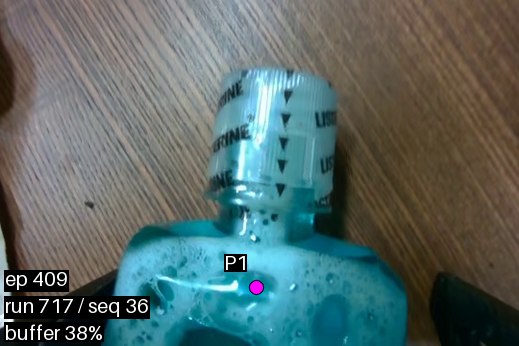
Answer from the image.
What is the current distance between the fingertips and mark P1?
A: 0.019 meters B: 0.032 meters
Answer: B
